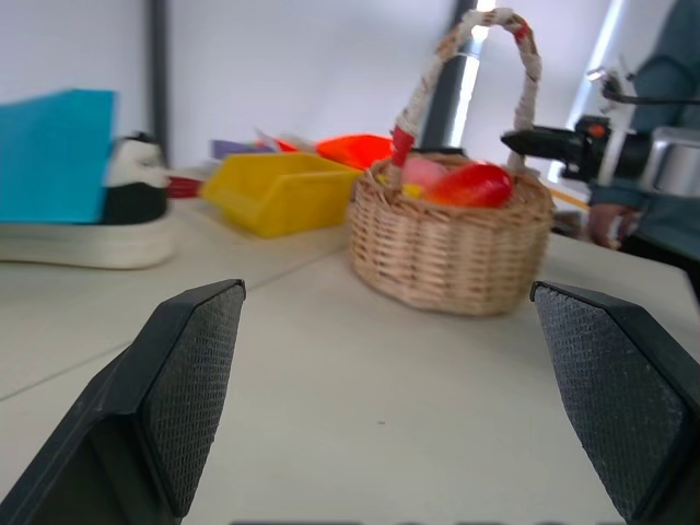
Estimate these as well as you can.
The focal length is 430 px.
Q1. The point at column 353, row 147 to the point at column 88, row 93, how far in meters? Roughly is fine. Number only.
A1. 0.39

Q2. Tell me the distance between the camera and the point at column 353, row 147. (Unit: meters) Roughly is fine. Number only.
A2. 0.69

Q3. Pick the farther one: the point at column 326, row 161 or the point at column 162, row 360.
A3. point at column 326, row 161

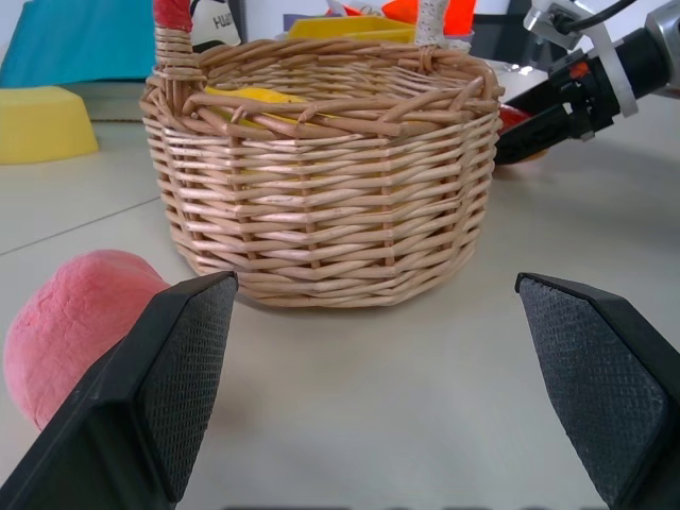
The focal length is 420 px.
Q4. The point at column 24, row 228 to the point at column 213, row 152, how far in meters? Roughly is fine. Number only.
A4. 0.19

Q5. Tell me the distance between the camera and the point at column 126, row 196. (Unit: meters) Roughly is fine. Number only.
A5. 0.32

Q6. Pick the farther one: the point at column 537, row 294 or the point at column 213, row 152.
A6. point at column 213, row 152

